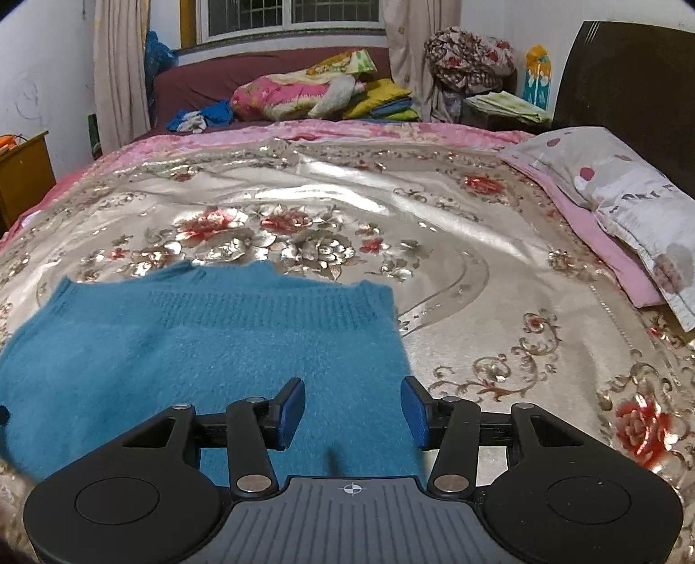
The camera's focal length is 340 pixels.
distance camera the pillow located at (624, 209)
Use cm. Leave out the unit.
44

How far from the spot at pixel (436, 361) is the pillow located at (624, 209), in cm? Leave out the unit.
48

Distance of the spot at pixel (438, 172) from the lens, in cm? Leave out the unit.
71

Measure how far the spot at pixel (355, 355) and the spot at pixel (438, 172) are from each other. Use cm. Leave out the unit.
58

distance the spot at pixel (489, 371) and the spot at pixel (196, 256)
Use cm. Leave out the unit.
40

quick check: the spot at pixel (479, 354) or the spot at pixel (357, 47) closer to cam?
spot at pixel (479, 354)

The spot at pixel (489, 371) closer than 10 cm to the lens? Yes or no?
No

What is the Euclidean distance between the spot at pixel (479, 354) and the spot at pixel (357, 47), in cm? Leave out the unit.
211

